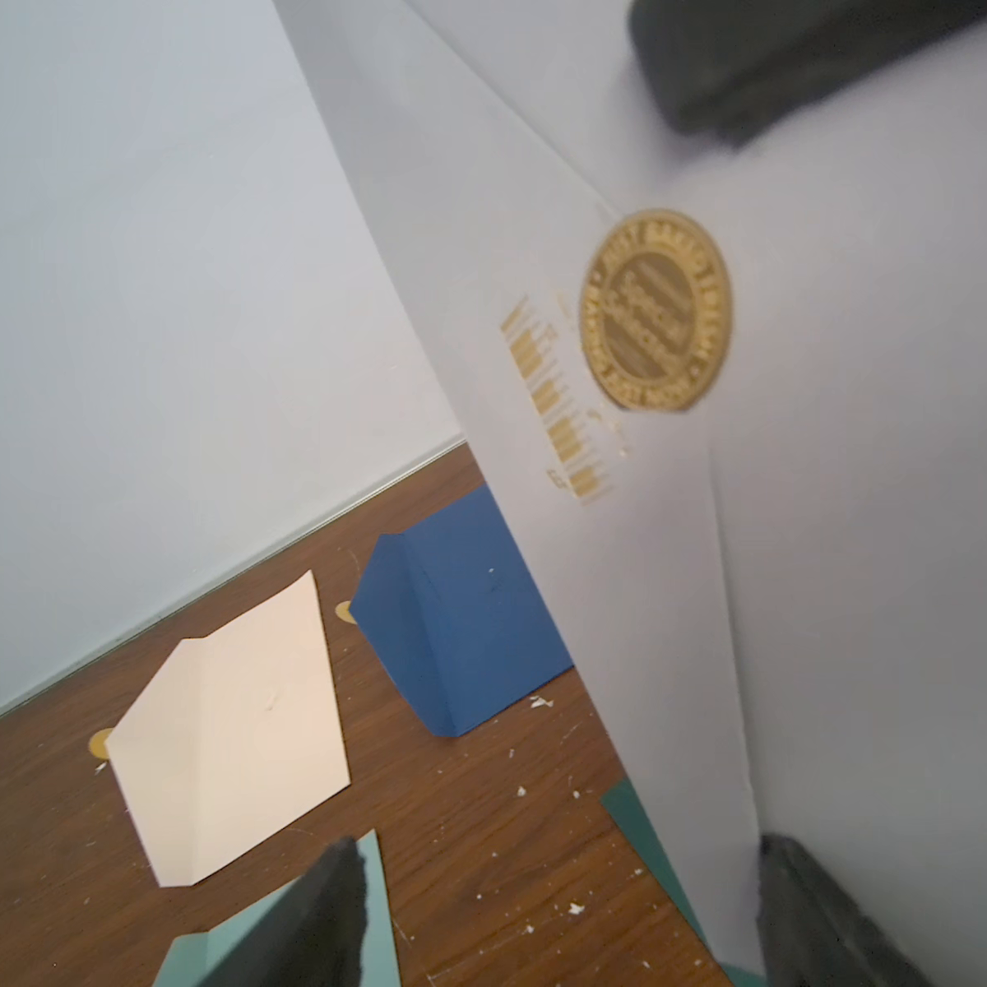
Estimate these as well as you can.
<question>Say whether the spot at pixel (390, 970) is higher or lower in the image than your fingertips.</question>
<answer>The spot at pixel (390, 970) is lower in the image.</answer>
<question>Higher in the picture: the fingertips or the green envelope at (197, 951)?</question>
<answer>In the picture, the fingertips appear higher than the green envelope at (197, 951).</answer>
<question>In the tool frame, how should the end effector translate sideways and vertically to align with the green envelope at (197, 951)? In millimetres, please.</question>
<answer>Move 207 millimetres to the left and 253 millimetres down.</answer>
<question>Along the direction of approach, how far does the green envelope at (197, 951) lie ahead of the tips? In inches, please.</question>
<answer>4.7 inches along the approach axis.</answer>
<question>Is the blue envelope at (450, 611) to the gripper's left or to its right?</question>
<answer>Left.</answer>
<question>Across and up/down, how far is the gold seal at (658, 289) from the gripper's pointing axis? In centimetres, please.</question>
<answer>The in-plane displacement from the gripper axis to the gold seal at (658, 289) amounts to 1.3 centimetres to the right and 8.2 centimetres up.</answer>
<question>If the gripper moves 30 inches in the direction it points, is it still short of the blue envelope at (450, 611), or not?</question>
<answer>No</answer>
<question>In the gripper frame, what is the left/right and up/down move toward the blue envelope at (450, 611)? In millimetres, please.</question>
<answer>The sideways and vertical offset from the gripper's axis to the blue envelope at (450, 611) is 82 millimetres to the left and 151 millimetres down.</answer>
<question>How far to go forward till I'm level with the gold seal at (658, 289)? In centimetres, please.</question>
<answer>Still 1.4 centimetres.</answer>
